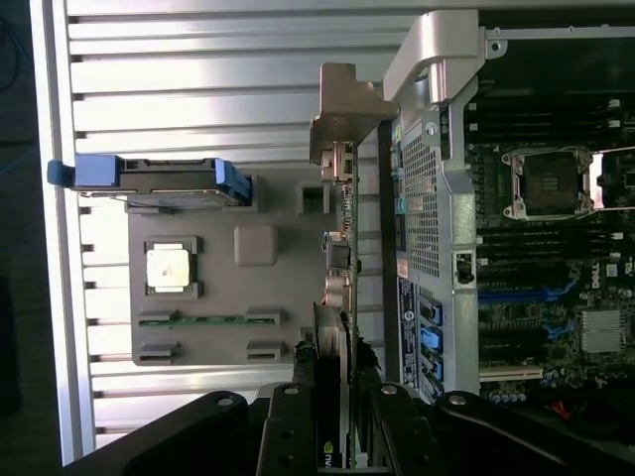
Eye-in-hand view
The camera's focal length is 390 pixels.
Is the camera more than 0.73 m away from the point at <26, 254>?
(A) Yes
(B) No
A
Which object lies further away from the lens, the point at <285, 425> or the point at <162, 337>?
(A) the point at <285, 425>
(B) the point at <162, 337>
B
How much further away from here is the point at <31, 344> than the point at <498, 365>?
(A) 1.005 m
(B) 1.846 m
A
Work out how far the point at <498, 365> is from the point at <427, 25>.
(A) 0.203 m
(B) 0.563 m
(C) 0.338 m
C
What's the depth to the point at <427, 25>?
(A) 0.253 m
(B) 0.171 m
A
